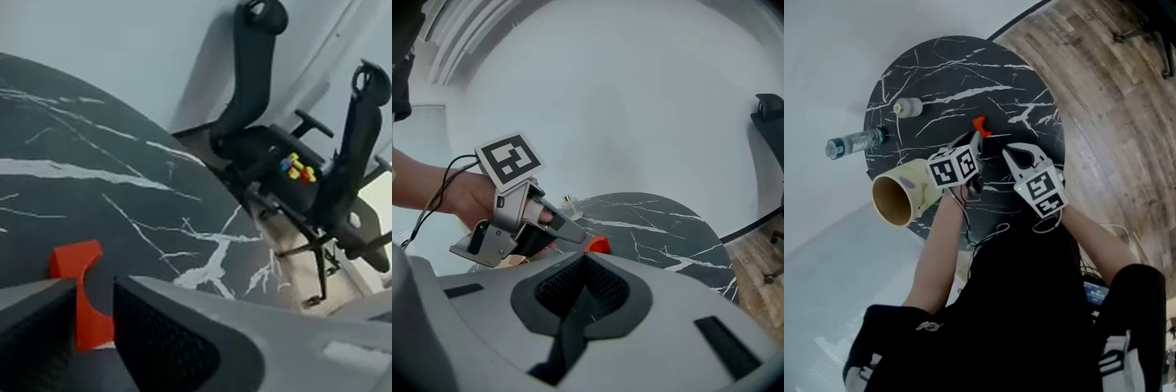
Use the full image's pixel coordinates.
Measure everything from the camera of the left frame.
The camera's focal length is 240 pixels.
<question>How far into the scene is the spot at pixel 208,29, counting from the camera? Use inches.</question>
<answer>36.0in</answer>
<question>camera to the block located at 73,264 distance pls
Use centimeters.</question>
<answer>13.5cm</answer>
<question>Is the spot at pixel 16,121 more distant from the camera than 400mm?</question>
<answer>No</answer>
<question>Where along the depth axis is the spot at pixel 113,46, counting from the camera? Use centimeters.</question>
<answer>60.8cm</answer>
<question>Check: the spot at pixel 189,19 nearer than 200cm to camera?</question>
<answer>Yes</answer>
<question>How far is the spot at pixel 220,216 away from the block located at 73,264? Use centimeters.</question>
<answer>17.9cm</answer>
